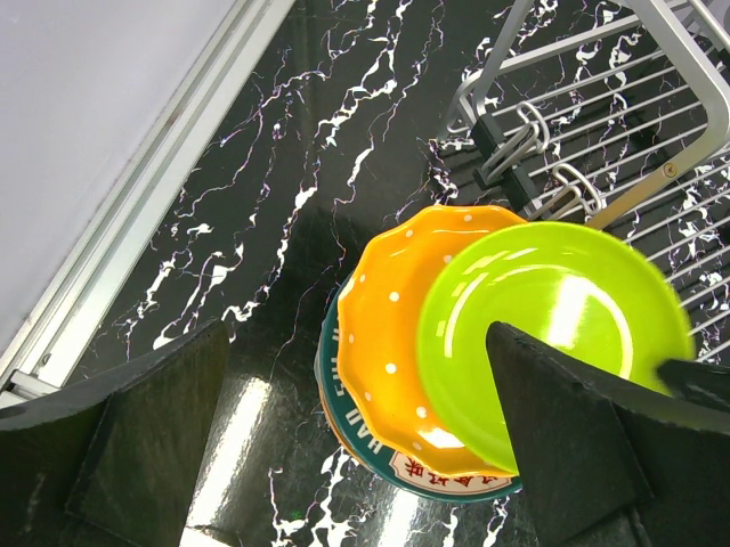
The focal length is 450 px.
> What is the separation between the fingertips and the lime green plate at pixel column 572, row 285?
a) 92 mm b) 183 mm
b)
